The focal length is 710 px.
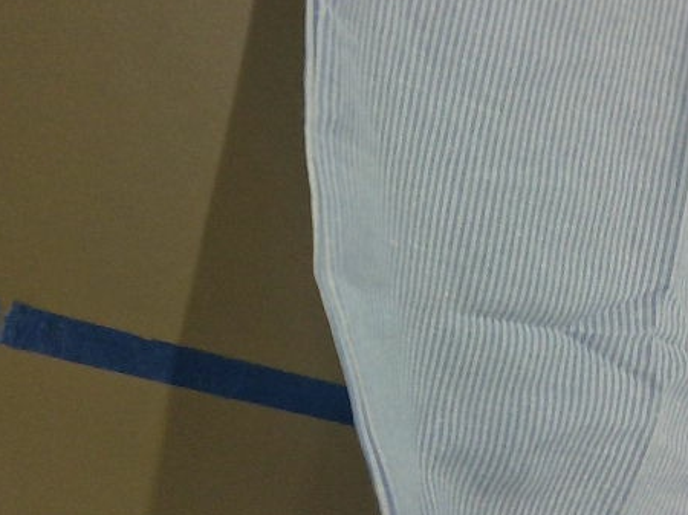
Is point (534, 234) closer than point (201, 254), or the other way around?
point (201, 254)

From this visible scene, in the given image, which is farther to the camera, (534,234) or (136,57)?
(534,234)

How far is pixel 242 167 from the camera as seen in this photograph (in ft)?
0.585

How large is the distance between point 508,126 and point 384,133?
0.037m

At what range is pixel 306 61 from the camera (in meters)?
0.182

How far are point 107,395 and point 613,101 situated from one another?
0.533 ft

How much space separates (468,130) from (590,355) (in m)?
0.076

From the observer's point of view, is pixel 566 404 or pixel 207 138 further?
pixel 566 404

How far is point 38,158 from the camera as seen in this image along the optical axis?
16.5 centimetres

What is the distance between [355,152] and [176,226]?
0.050m

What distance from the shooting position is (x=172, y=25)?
0.172 m

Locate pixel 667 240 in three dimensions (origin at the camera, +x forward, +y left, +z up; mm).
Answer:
(217, -100, 5)

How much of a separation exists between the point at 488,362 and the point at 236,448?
73mm

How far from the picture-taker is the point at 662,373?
0.214m

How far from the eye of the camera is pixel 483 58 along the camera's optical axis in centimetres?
19.6

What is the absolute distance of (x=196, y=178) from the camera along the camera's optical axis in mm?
175

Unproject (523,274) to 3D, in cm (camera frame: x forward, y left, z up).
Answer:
(20.2, -5.1, -0.5)

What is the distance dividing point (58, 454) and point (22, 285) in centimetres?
4.1

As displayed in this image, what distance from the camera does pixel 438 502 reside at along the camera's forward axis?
7.76 inches

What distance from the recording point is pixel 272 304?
18.2cm

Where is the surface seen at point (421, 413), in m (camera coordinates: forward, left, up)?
(0.195, -0.021, -0.043)
